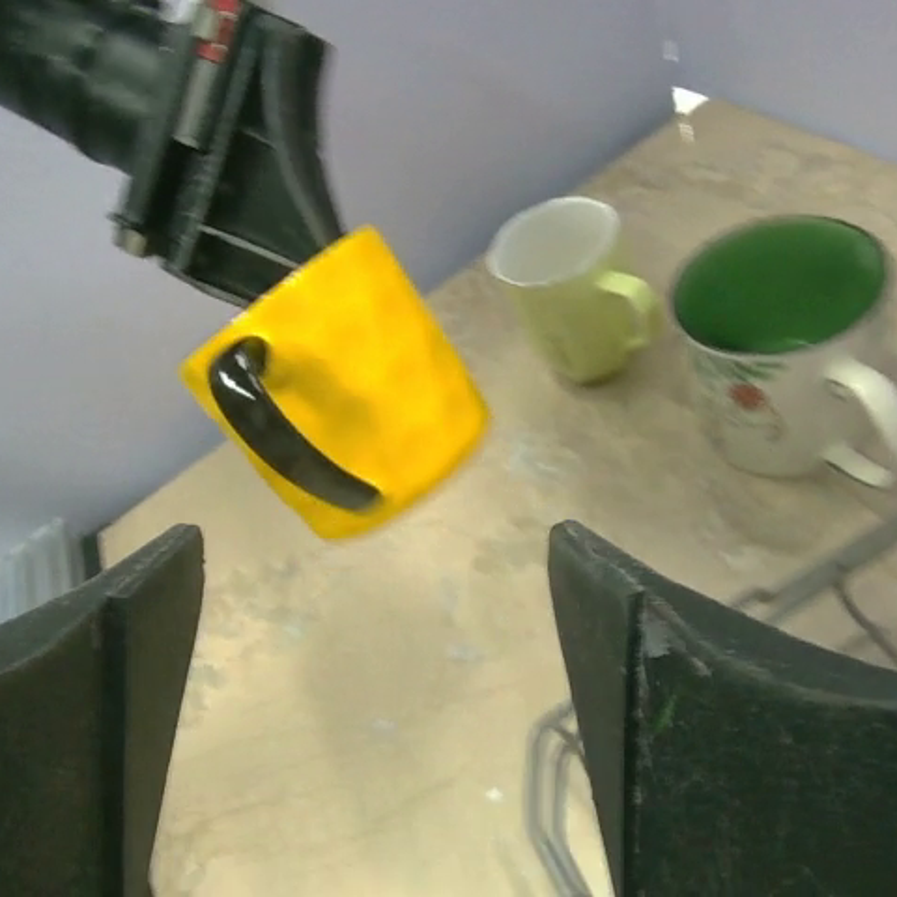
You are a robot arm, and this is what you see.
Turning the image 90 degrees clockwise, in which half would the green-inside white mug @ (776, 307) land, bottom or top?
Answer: bottom
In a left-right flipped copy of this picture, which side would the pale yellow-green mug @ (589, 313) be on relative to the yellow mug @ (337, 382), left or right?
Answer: left
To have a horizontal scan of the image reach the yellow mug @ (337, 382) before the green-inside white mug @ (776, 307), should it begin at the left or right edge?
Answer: left
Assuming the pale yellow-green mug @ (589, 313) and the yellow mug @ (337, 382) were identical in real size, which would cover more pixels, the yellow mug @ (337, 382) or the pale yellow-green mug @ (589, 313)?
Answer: the yellow mug
